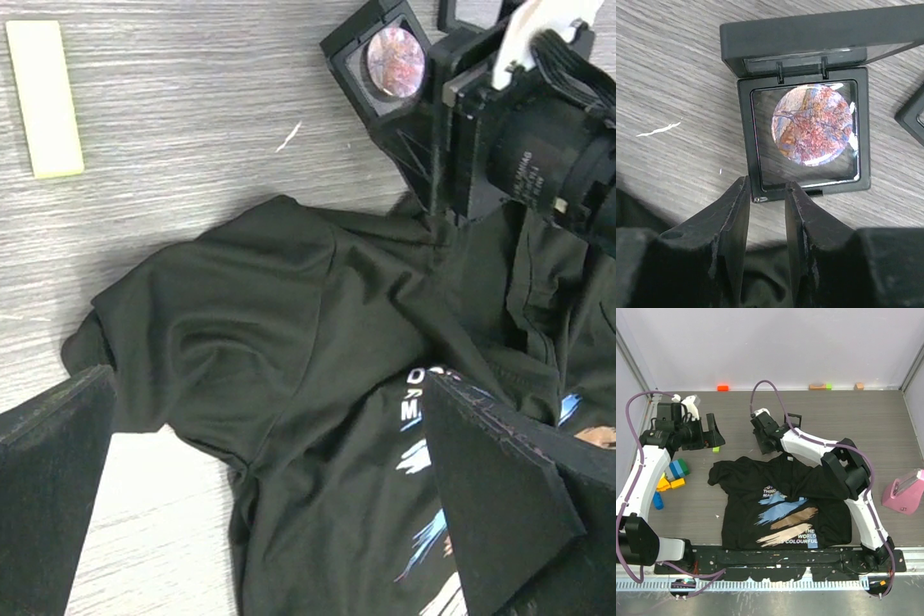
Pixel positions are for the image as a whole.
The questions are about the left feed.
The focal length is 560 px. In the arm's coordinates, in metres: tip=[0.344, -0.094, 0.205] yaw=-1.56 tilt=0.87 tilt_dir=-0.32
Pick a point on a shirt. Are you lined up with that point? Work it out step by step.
Shirt: pixel (245, 322)
Where the gripper would land if it went straight down: (163, 329)
Error right in the image ~ 0.048 m
Error up in the image ~ 0.001 m
Image right, in the arm's axes = (cos(yaw), sin(yaw)) = (cos(-1.56), sin(-1.56)) = (0.011, -1.000)
Image up, in the arm's axes = (-sin(yaw), cos(yaw)) = (1.000, 0.011)
Move = error right * image right + error up * image up = 0.048 * (0.011, -1.000) + 0.001 * (1.000, 0.011) = (0.002, -0.048) m
Goal = tip + move = (0.344, -0.094) + (0.002, -0.048) = (0.346, -0.142) m
Length of the move = sqrt(0.002**2 + (-0.048)**2) = 0.048 m
Lined up (within 0.02 m)? 0.048 >= 0.02, so no
